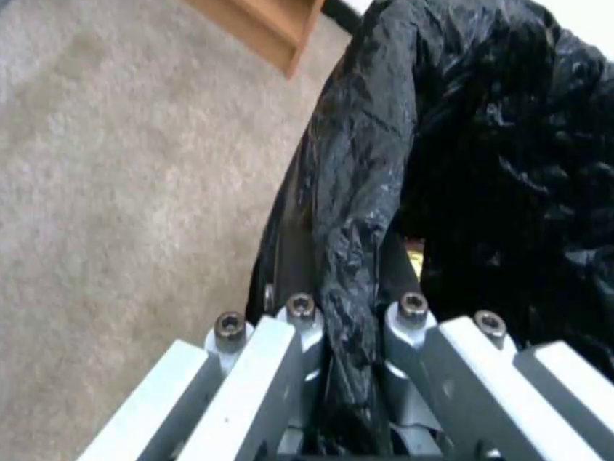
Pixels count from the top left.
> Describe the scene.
A two-fingered metal gripper is closed around the edge of a shiny black plastic bag. The bag is open on the right, with a small bit of something yellowish inside. Beige carpet covers the floor, and part of a wooden piece of furniture shows at the top.
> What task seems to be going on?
Gripping the rim of a plastic bag
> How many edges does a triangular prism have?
Nine edges
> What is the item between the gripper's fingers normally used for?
Holding trash
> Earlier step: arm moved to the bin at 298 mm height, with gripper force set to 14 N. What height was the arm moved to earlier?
The arm was moved to a height of 298 mm.
> What is the range offset of the spot at pixel (x=469, y=100) behind the black bag @ (x=360, y=201)?
My estimate is 7.2 cm.
> depth of the spot at pixel (x=198, y=7)
That's 67.8 cm.
